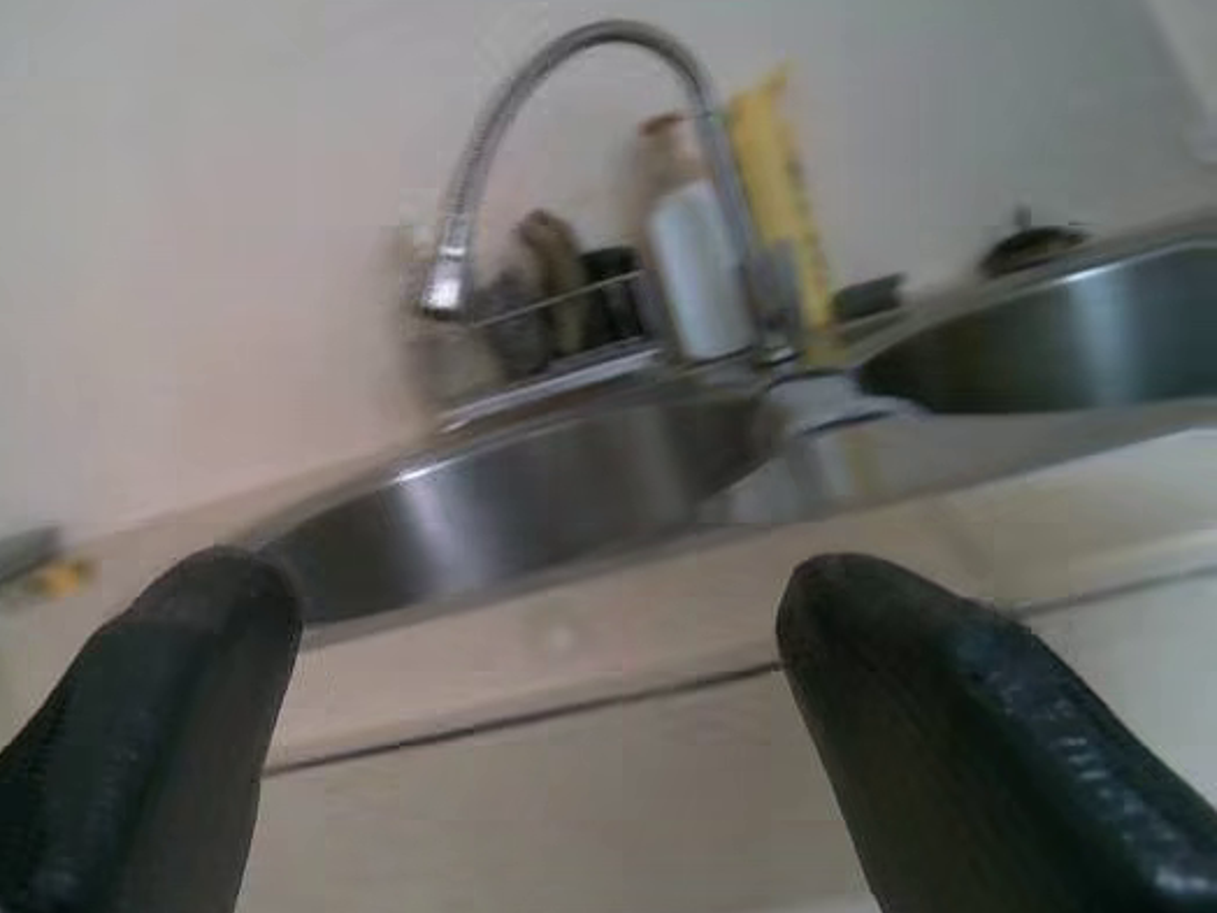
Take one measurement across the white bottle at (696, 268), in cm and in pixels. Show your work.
True size ~ 18.8 cm
Endpoints: (651, 119), (723, 357)
Size in pixels = sqrt((723 - 651)**2 + (357 - 119)**2) = 249 px
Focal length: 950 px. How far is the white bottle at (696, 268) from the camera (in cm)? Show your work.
Depth = focal length * true size / size in pixels = 950 * 18.8 / 249 = 71.7 cm
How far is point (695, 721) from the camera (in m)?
0.257
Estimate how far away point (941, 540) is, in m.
0.270
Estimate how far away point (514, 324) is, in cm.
74.7
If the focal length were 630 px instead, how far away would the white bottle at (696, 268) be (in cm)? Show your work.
Depth = focal length * true size / size in pixels = 630 * 18.8 / 249 = 47.6 cm
